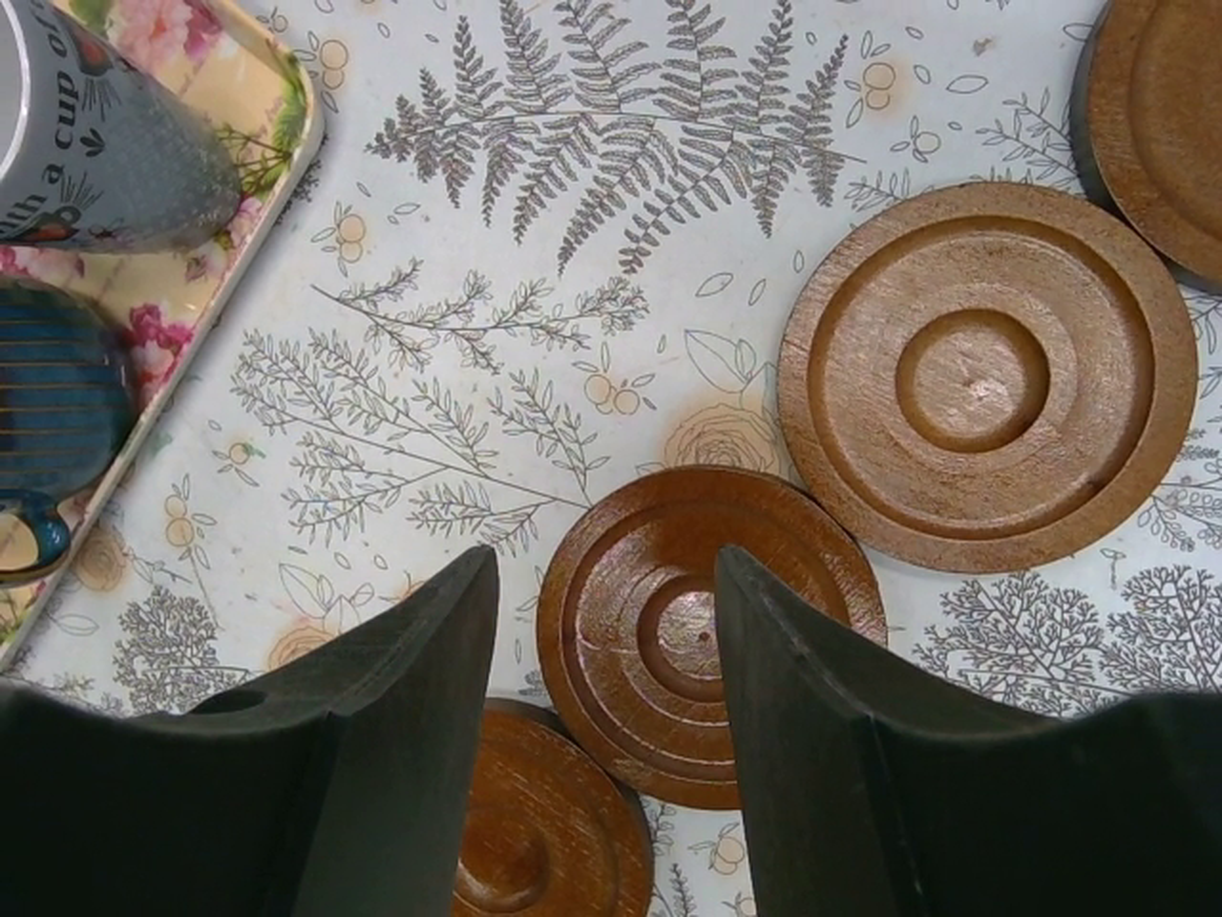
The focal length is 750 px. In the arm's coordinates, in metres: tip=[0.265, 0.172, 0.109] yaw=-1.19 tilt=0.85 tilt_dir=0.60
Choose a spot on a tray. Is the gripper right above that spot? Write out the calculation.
Tray: at (210, 52)
Where the gripper would land: (675, 515)
Error right in the image ≈ -0.167 m
Error up in the image ≈ 0.161 m
Image right, in the arm's axes = (cos(yaw), sin(yaw)) = (cos(-1.19), sin(-1.19)) = (0.372, -0.928)
Image up, in the arm's axes = (-sin(yaw), cos(yaw)) = (0.928, 0.372)
Move = error right * image right + error up * image up = -0.167 * (0.372, -0.928) + 0.161 * (0.928, 0.372) = (0.087, 0.215) m
New position = tip + move = (0.265, 0.172) + (0.087, 0.215) = (0.352, 0.387) m
Length of the move = sqrt(0.087^2 + 0.215^2) = 0.232 m
Lined up (within 0.02 m)? 0.232 >= 0.02, so no
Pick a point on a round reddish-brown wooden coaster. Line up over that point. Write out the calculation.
Round reddish-brown wooden coaster: at (625, 602)
Where the gripper would land: (675, 515)
Error right in the image ≈ -0.016 m
Error up in the image ≈ -0.029 m
Image right, in the arm's axes = (cos(yaw), sin(yaw)) = (cos(-1.19), sin(-1.19)) = (0.372, -0.928)
Image up, in the arm's axes = (-sin(yaw), cos(yaw)) = (0.928, 0.372)
Move = error right * image right + error up * image up = -0.016 * (0.372, -0.928) + (-0.029) * (0.928, 0.372) = (-0.033, 0.004) m
New position = tip + move = (0.265, 0.172) + (-0.033, 0.004) = (0.232, 0.176) m
Length of the move = sqrt((-0.033)^2 + 0.004^2) = 0.033 m
Lined up before moving (within 0.02 m)? 0.033 >= 0.02, so no
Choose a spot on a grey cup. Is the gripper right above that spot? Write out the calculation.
Grey cup: at (111, 167)
Where the gripper would land: (675, 515)
Error right in the image ≈ -0.147 m
Error up in the image ≈ 0.099 m
Image right, in the arm's axes = (cos(yaw), sin(yaw)) = (cos(-1.19), sin(-1.19)) = (0.372, -0.928)
Image up, in the arm's axes = (-sin(yaw), cos(yaw)) = (0.928, 0.372)
Move = error right * image right + error up * image up = -0.147 * (0.372, -0.928) + 0.099 * (0.928, 0.372) = (0.037, 0.173) m
New position = tip + move = (0.265, 0.172) + (0.037, 0.173) = (0.302, 0.345) m
Length of the move = sqrt(0.037^2 + 0.173^2) = 0.177 m
Lined up (within 0.02 m)? 0.177 >= 0.02, so no
